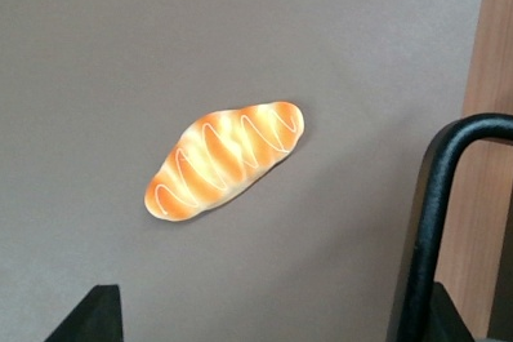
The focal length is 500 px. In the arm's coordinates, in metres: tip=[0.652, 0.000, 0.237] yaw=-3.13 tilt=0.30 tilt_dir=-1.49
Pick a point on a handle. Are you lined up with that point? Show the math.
Handle: at (433, 240)
Spot straight below the gripper: (292, 212)
Offset right in the image ≈ 0.048 m
Offset up in the image ≈ 0.012 m (measured parallel to the ground, though from here the point appears below the landing spot)
Image right, in the arm's axes = (cos(yaw), sin(yaw)) = (cos(-3.13), sin(-3.13)) = (-1.000, -0.012)
Image up, in the arm's axes = (-sin(yaw), cos(yaw)) = (0.012, -1.000)
Move = offset right · image right + offset up · image up = 0.048 · (-1.000, -0.012) + 0.012 · (0.012, -1.000) = (-0.048, -0.013) m
New position = tip + move = (0.652, 0.000) + (-0.048, -0.013) = (0.604, -0.013) m
Distance to move = √((-0.048)² + (-0.013)²) = 0.050 m
Lined up (within 0.02 m)? 0.050 ≥ 0.02, so no
